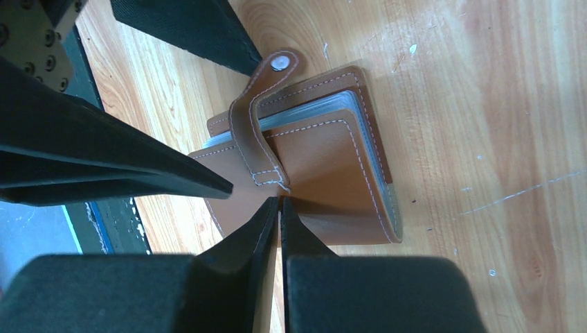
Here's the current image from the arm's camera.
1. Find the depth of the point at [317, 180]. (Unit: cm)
13.4
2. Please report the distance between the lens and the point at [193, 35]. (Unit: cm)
14.4
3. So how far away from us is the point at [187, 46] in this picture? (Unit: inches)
5.9
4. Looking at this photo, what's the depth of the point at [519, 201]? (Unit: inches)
4.7
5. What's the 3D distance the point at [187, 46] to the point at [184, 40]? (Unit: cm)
0.4
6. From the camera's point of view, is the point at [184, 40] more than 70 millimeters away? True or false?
True
